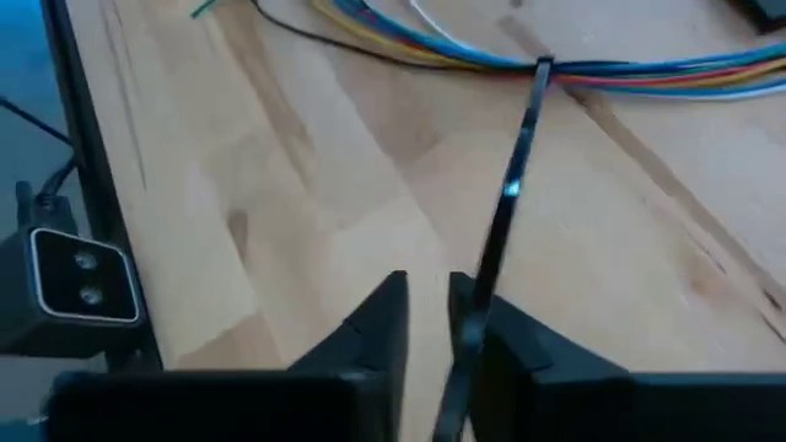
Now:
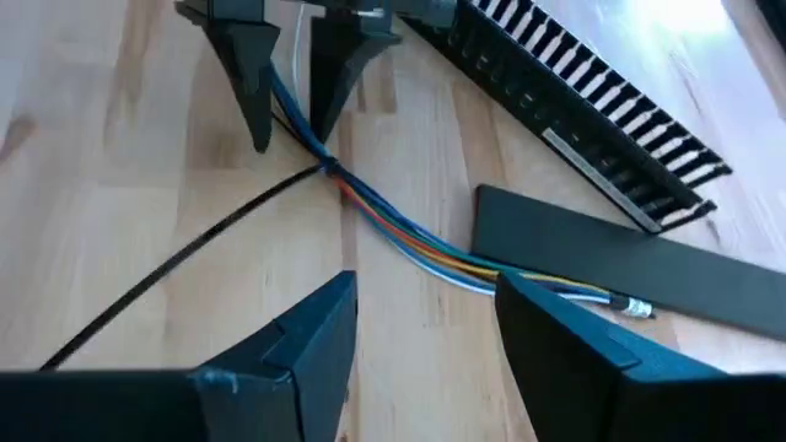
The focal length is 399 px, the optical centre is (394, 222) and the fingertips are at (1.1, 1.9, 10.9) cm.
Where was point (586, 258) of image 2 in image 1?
out of view
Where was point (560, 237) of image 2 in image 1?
out of view
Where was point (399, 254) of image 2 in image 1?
[680, 102]
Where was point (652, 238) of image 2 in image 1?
out of view
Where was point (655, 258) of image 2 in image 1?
out of view
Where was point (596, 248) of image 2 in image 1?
out of view
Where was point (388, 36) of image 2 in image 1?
out of view
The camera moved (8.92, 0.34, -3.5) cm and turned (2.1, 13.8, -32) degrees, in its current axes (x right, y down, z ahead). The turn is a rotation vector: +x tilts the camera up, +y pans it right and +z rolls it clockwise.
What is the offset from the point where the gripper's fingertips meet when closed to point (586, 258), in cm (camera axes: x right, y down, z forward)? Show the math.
In image 1: out of view, so can't triangulate
Estimated depth ~ 26.1 cm
Right of the camera = (x - centre x) * depth / focal length = (586 - 394) * 26.1 / 399 = 12.6 cm
Down from the camera = (y - centre y) * depth / focal length = (258 - 222) * 26.1 / 399 = 2.4 cm
Offset = (right, down, depth) - fingertips = (12.6, 2.4, 26.1) - (1.1, 1.9, 10.9) = (11.5, 0.5, 15.2) cm
Is that point where the fingertips would close? no
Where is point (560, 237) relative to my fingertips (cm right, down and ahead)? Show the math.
In image 1: out of view, so can't triangulate
Estimated depth ~ 26.3 cm
Right of the camera = (x - centre x) * depth / focal length = (560 - 394) * 26.3 / 399 = 10.9 cm
Down from the camera = (y - centre y) * depth / focal length = (237 - 222) * 26.3 / 399 = 1.0 cm
Offset = (right, down, depth) - fingertips = (10.9, 1.0, 26.3) - (1.1, 1.9, 10.9) = (9.8, -0.9, 15.4) cm
Is that point where the fingertips would close? no
